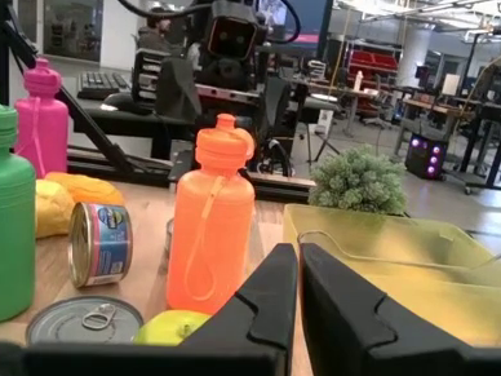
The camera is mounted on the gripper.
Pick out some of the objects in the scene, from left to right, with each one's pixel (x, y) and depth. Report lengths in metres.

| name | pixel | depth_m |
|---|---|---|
| pink bottle | [43, 120] | 0.589 |
| tin can | [87, 319] | 0.340 |
| black keyboard | [98, 85] | 1.136 |
| tin can | [101, 240] | 0.399 |
| green potted plant | [360, 180] | 0.582 |
| black computer monitor | [422, 73] | 5.343 |
| black computer tower | [425, 156] | 4.724 |

